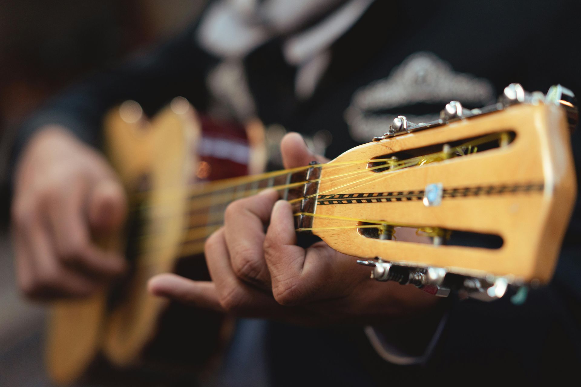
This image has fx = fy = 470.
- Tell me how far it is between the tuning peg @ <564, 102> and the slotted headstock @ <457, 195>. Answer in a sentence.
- My estimate is 6.4 cm.
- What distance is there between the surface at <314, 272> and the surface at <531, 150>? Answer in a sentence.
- I get 14.1 cm.
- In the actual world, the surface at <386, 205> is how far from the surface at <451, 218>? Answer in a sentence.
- I get 4.3 cm.
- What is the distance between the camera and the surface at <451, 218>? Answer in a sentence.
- It's roughly 23.1 cm from the lens.
